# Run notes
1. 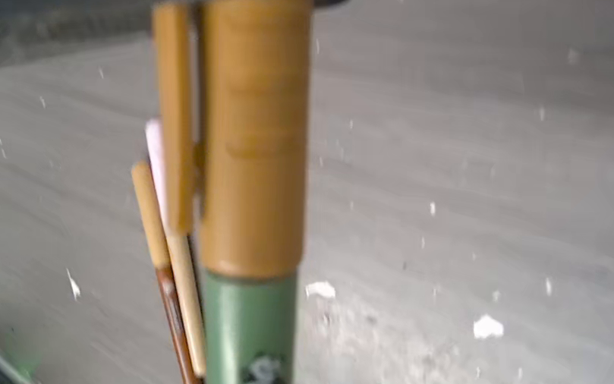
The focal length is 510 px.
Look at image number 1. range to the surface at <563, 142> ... 19.6cm
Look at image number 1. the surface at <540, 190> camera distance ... 20.1cm
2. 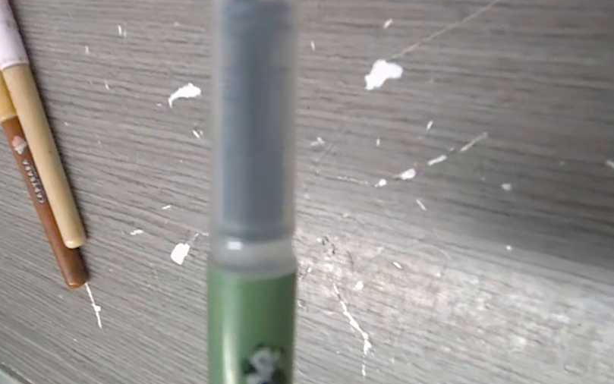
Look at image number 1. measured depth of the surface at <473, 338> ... 21.6cm
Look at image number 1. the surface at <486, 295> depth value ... 21.3cm
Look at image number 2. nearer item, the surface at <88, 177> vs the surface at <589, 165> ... the surface at <589, 165>
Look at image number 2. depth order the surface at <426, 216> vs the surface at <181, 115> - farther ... the surface at <181, 115>
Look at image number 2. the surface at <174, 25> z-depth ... 18.5cm
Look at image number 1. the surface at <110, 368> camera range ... 34.4cm
